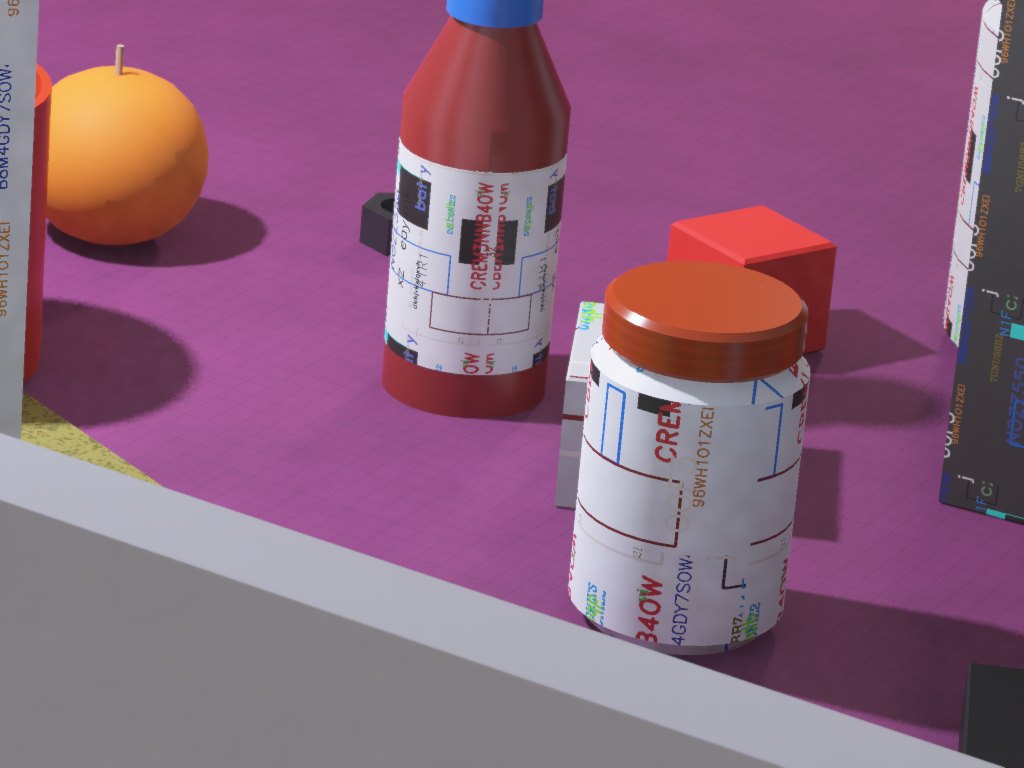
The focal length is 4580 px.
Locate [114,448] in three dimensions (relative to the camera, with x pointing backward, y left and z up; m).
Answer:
(-1.405, 0.122, -0.020)

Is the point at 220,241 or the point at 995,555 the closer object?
the point at 995,555

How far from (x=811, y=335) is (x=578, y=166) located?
180 mm

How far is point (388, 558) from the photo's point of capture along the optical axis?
1.349 m

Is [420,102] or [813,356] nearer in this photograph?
[420,102]

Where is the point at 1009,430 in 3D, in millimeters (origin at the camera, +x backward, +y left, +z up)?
(-1398, -152, -14)

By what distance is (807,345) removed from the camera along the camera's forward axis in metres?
1.517

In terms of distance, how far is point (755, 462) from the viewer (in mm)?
1280

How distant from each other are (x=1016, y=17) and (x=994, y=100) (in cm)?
2.7

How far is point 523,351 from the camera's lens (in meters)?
1.447

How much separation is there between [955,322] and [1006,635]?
0.210 metres

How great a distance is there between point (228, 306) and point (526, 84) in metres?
0.157

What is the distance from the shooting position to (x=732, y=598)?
4.250 ft

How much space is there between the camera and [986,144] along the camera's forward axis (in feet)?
4.497

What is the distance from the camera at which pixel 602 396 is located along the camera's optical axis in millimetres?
1286

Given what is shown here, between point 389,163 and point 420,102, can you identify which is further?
point 389,163

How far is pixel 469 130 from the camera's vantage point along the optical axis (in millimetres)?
1411
